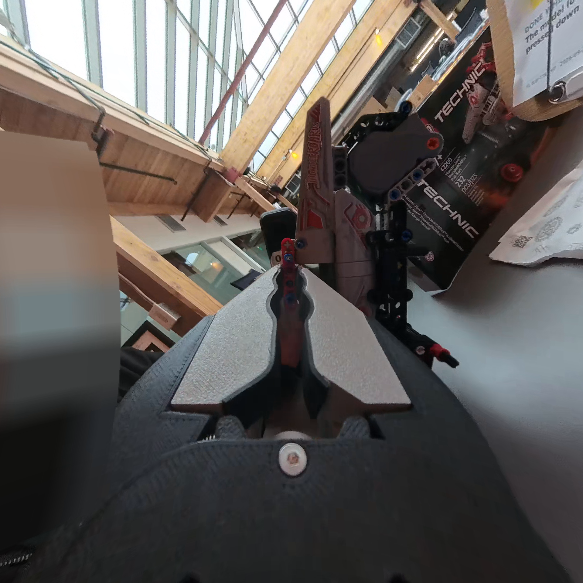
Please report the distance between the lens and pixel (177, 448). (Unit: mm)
55 mm
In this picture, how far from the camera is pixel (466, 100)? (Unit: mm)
263 mm
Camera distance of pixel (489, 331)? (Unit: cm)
17.9 cm
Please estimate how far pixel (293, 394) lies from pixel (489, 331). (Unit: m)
0.279 m
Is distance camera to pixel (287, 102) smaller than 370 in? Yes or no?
Yes
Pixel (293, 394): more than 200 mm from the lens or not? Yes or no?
Yes
